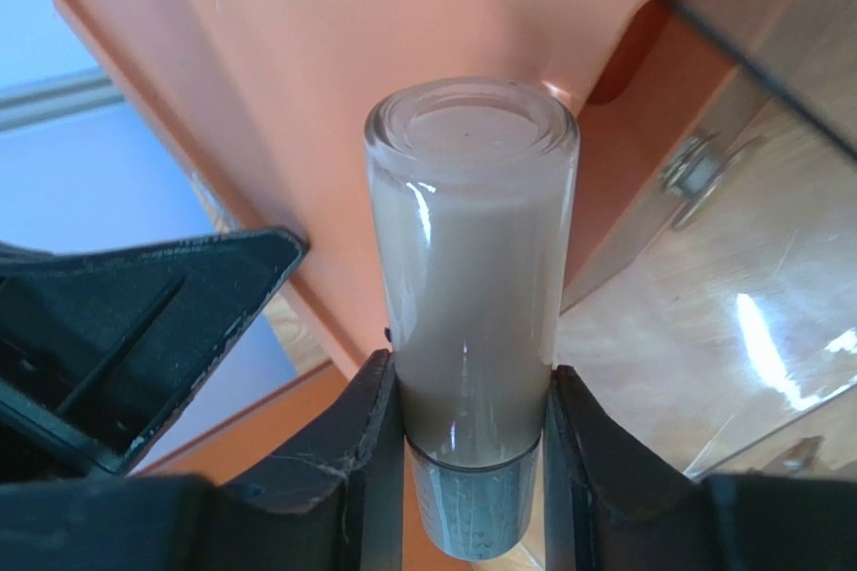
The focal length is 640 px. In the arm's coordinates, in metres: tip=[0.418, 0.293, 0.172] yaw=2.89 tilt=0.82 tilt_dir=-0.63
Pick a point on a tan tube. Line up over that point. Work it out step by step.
Tan tube: at (469, 136)
Going straight down, the gripper lands at: (773, 182)
Gap right in the image ~ 0.018 m, ignoring height (the point only appears left of the landing spot because of the viewpoint)
Gap up in the image ~ 0.068 m
Image right, in the arm's axes = (cos(yaw), sin(yaw)) = (cos(2.89), sin(2.89)) = (-0.969, 0.249)
Image up, in the arm's axes = (-sin(yaw), cos(yaw)) = (-0.249, -0.969)
Move = gap right * image right + gap up * image up = 0.018 * (-0.969, 0.249) + 0.068 * (-0.249, -0.969) = (-0.034, -0.061) m
New position = tip + move = (0.418, 0.293) + (-0.034, -0.061) = (0.384, 0.232) m
Distance to move = sqrt((-0.034)**2 + (-0.061)**2) = 0.070 m
Lined up already (within 0.02 m)? 0.070 >= 0.02, so no
